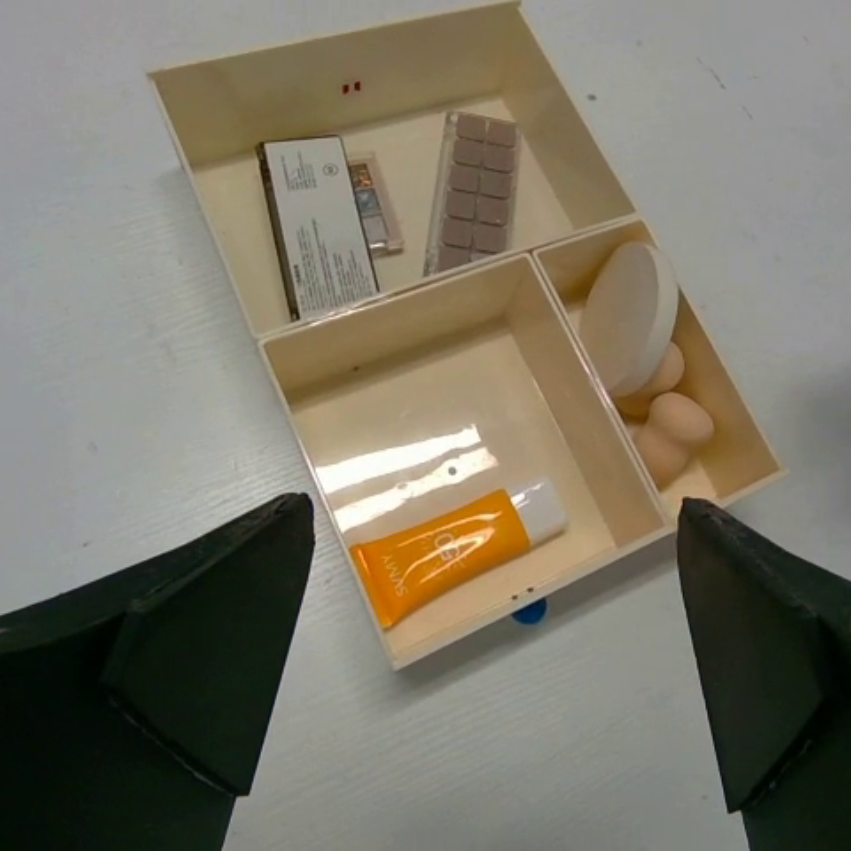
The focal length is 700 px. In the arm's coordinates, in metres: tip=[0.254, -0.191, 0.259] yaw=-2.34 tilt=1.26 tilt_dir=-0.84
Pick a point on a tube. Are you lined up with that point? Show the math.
Tube: at (413, 566)
Where the gripper would land if lowered straight down: (406, 620)
Error right in the picture ≈ 0.002 m
Error up in the picture ≈ 0.027 m
Picture right, in the arm's axes = (cos(yaw), sin(yaw)) = (cos(-2.34), sin(-2.34)) = (-0.696, -0.718)
Picture up, in the arm's axes = (-sin(yaw), cos(yaw)) = (0.718, -0.696)
Move = error right · picture right + error up · picture up = 0.002 · (-0.696, -0.718) + 0.027 · (0.718, -0.696) = (0.018, -0.020) m
New position = tip + move = (0.254, -0.191) + (0.018, -0.020) = (0.272, -0.211) m
Length of the move = √(0.018² + (-0.020)²) = 0.027 m
Lined up (within 0.02 m)? 0.027 ≥ 0.02, so no
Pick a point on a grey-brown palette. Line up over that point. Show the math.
Grey-brown palette: at (472, 220)
Where the gripper would land if lowered straight down: (406, 620)
Error right in the picture ≈ 0.025 m
Error up in the picture ≈ 0.246 m
Picture right, in the arm's axes = (cos(yaw), sin(yaw)) = (cos(-2.34), sin(-2.34)) = (-0.696, -0.718)
Picture up, in the arm's axes = (-sin(yaw), cos(yaw)) = (0.718, -0.696)
Move = error right · picture right + error up · picture up = 0.025 · (-0.696, -0.718) + 0.246 · (0.718, -0.696) = (0.159, -0.189) m
New position = tip + move = (0.254, -0.191) + (0.159, -0.189) = (0.413, -0.380) m
Length of the move = √(0.159² + (-0.189)²) = 0.247 m
Lined up before moving (within 0.02 m)? 0.247 ≥ 0.02, so no
